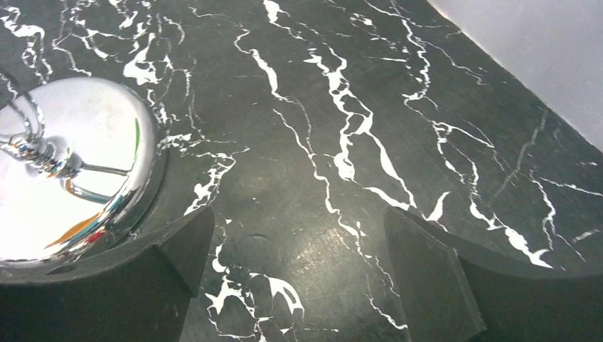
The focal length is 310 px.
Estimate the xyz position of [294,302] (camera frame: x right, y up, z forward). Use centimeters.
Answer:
(-0.5, -7.5, 18.1)

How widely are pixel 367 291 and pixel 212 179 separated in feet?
0.411

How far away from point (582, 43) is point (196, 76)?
25.8 cm

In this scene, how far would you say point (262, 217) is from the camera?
0.202 meters

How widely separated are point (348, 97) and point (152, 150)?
5.72 inches

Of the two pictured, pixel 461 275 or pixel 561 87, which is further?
pixel 561 87

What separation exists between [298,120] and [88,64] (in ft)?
0.656

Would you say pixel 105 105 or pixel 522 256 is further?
pixel 105 105

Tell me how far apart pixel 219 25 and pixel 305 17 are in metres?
0.076

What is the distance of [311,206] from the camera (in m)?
0.201

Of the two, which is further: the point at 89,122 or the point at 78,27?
the point at 78,27

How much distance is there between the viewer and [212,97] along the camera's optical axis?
9.52 inches

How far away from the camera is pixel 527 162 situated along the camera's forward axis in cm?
19.8

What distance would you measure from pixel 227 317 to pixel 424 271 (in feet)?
0.425

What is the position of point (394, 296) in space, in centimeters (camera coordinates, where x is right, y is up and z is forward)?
(5.3, -7.0, 17.6)

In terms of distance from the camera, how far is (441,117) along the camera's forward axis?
0.215m

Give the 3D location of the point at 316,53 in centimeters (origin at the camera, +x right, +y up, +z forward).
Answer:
(1.1, 9.8, 24.8)

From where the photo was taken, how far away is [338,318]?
175 millimetres

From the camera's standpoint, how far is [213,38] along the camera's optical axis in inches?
10.45

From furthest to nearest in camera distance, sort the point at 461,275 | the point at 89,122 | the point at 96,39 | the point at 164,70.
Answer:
the point at 96,39 → the point at 164,70 → the point at 89,122 → the point at 461,275

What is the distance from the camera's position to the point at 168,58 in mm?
262

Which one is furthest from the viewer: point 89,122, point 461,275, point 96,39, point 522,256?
point 96,39

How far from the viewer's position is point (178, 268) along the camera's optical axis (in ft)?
0.354
